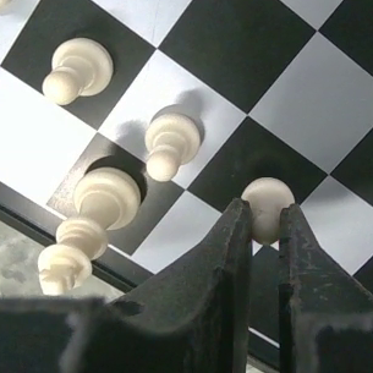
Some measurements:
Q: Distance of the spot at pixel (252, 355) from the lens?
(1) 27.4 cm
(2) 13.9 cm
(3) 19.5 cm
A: 3
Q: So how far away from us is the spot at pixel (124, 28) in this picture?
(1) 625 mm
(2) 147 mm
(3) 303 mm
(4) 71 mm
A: 2
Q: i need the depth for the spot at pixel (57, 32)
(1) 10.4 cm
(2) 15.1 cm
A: 2
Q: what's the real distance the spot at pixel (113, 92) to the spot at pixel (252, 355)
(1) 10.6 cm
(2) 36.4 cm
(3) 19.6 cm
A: 1
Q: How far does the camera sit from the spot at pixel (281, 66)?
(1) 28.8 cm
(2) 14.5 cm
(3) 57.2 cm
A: 2
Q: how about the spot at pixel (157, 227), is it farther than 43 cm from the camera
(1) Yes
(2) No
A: 2
